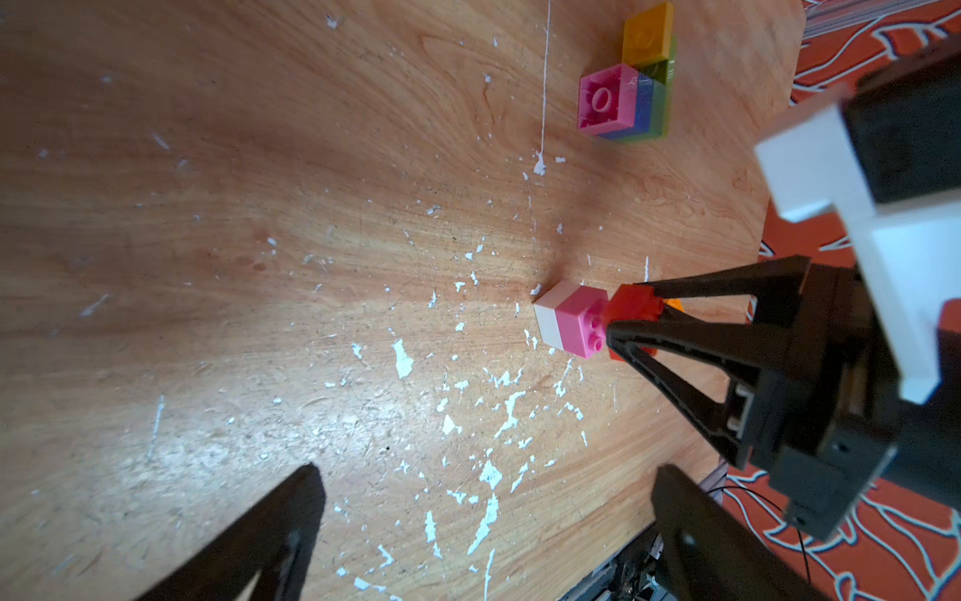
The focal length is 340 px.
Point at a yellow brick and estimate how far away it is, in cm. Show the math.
Position in the image: (648, 26)
Endpoints: (624, 32), (670, 37)
Size in pixels = √((670 - 624)² + (37 - 32)²) = 46 px
True size ≈ 3.3 cm
Distance from the camera = focal length × true size / size in pixels = 340 × 3.3 / 46 = 24.4 cm
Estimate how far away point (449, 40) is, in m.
0.17
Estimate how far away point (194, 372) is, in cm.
12.3
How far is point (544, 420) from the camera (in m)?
0.26
